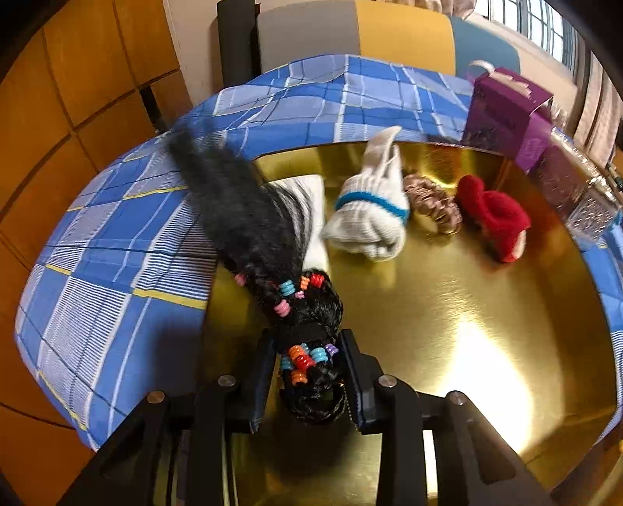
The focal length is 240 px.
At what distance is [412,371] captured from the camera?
0.424 feet

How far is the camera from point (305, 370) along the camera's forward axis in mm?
97

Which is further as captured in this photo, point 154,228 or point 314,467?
point 154,228

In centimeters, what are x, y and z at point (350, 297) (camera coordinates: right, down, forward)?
(3.1, 1.7, 16.4)

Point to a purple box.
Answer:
(502, 113)

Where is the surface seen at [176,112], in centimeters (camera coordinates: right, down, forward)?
(-64.2, -79.1, 86.5)

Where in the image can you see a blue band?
(372, 197)

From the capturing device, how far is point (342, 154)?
204 mm

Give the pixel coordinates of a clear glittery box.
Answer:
(576, 191)

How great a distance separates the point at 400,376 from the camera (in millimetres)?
129

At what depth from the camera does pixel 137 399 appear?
13.3cm

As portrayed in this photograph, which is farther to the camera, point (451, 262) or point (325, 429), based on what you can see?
point (451, 262)

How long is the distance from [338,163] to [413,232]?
95 millimetres

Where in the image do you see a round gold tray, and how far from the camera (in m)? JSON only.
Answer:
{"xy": [467, 331], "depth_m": 0.136}

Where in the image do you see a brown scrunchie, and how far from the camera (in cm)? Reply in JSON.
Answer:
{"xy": [432, 204], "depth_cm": 16.6}

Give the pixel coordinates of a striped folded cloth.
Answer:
(307, 202)

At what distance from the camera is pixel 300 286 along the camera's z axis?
11.8 cm

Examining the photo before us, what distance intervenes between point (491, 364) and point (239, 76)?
1.180 metres

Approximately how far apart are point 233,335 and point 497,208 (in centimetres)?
22.4

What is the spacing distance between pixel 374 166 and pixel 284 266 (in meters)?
0.111

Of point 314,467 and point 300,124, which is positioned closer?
point 314,467

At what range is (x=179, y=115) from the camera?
89.9 centimetres

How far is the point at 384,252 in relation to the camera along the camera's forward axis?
14.8 cm
